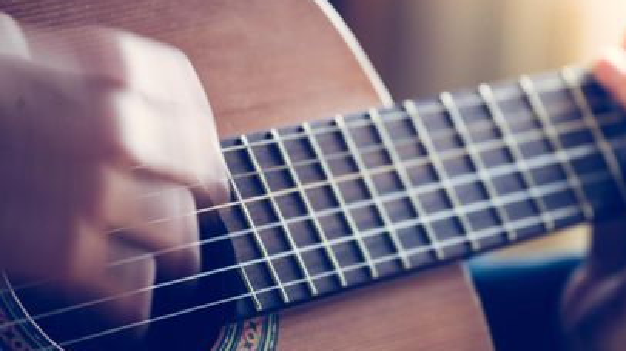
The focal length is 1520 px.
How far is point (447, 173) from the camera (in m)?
0.637
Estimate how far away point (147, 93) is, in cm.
54.4
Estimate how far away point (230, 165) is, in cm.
58.6
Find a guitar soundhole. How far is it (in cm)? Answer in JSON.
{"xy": [150, 339], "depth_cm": 57.1}
